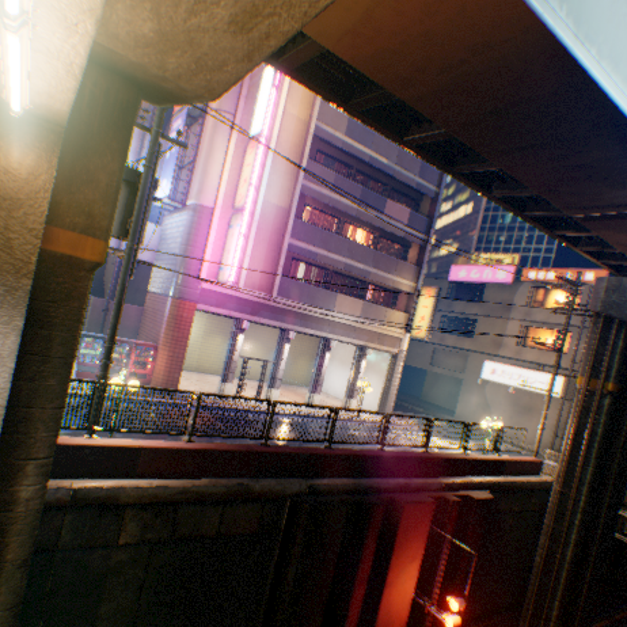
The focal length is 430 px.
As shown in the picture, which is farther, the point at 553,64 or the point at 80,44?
the point at 553,64

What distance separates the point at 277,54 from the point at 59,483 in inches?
377

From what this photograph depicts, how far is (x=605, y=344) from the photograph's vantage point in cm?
1782

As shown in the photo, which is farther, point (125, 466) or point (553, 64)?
point (125, 466)

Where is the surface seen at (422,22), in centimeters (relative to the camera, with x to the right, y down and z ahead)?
(112, -298, 470)

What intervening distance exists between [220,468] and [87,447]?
10.7 feet

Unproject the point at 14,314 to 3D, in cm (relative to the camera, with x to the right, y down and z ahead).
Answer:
(-404, 2, 578)

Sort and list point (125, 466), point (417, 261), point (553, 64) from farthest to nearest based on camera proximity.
point (417, 261), point (125, 466), point (553, 64)

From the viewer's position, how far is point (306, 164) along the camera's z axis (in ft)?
75.9

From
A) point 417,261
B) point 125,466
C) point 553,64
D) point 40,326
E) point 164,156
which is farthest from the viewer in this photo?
point 417,261

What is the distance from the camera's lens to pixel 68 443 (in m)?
8.88

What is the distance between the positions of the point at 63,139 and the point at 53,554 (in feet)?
26.8

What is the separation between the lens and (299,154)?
23234 millimetres

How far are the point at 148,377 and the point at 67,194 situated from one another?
1560 cm

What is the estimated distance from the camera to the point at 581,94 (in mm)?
5249

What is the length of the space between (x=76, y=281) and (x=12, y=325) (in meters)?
1.09

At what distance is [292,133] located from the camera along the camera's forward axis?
75.2 ft

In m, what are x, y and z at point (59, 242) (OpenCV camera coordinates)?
(-3.70, -1.02, 6.29)

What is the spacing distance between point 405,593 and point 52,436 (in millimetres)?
12544

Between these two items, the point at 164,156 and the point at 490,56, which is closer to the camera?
the point at 490,56

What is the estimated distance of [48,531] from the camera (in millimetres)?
8575

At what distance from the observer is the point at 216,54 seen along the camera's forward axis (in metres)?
4.56

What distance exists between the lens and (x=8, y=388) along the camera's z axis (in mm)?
5806
